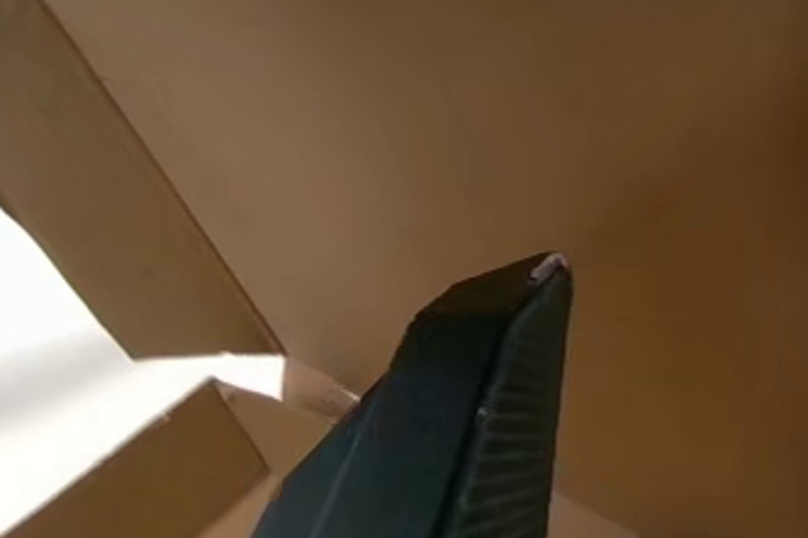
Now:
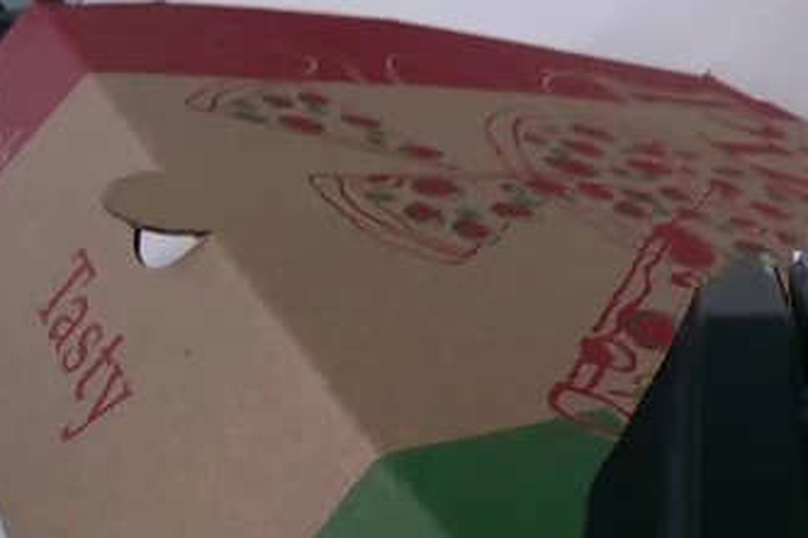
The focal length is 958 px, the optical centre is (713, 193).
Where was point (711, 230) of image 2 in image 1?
out of view
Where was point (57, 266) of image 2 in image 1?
out of view
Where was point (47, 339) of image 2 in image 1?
out of view
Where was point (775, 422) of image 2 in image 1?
on the gripper
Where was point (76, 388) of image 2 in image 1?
out of view
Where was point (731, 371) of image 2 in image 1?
on the gripper
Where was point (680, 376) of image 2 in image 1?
on the gripper
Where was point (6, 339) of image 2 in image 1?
out of view
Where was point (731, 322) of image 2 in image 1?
on the gripper
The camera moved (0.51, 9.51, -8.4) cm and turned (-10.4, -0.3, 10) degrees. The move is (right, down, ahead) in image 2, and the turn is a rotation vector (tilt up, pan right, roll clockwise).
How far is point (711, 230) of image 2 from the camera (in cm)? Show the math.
Same point in image 1: out of view, so can't triangulate
Depth ≈ 18.7 cm
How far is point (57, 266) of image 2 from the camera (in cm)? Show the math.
Same point in image 1: out of view, so can't triangulate
Depth ≈ 14.4 cm
